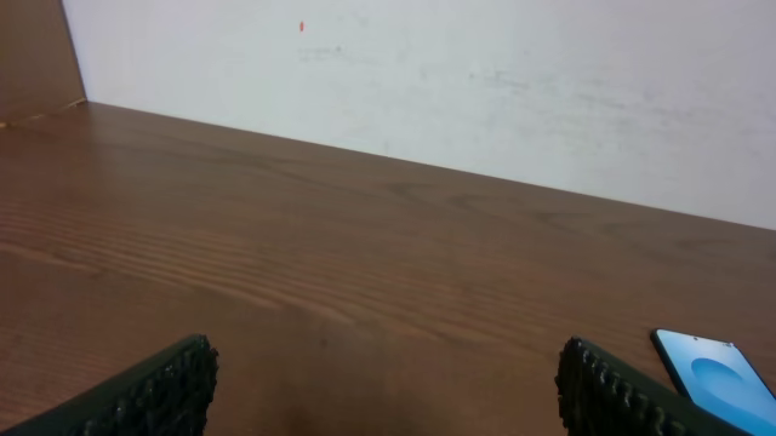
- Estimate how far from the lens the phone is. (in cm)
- 31.8 centimeters from the camera.
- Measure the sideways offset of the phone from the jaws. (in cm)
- Maybe 26.5 centimeters to the right.
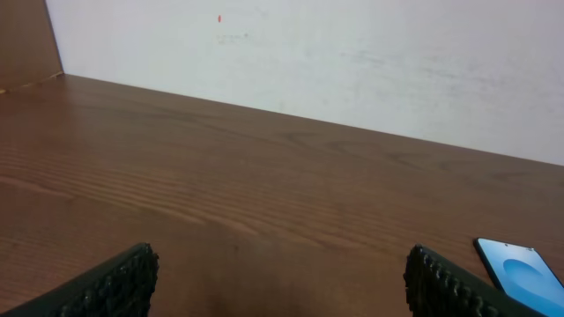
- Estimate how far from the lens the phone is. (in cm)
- 31.4 centimeters from the camera.
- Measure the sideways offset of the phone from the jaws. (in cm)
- Maybe 26.4 centimeters to the right.
